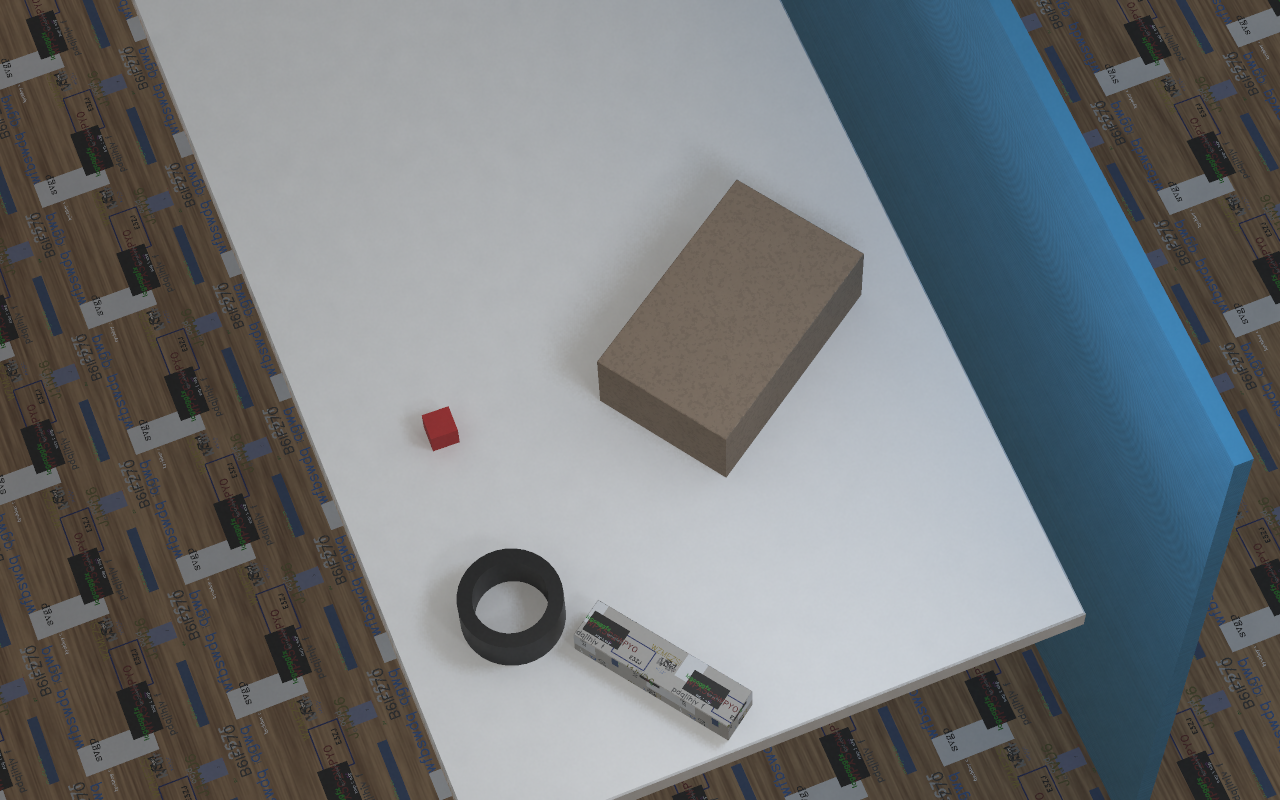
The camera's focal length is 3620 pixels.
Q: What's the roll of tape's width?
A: Approximately 0.3 ft.
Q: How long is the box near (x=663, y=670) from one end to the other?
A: Approximately 0.6 ft.
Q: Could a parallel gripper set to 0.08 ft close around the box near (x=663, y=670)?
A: No.
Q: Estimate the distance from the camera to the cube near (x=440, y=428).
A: Approximately 12.1 ft.
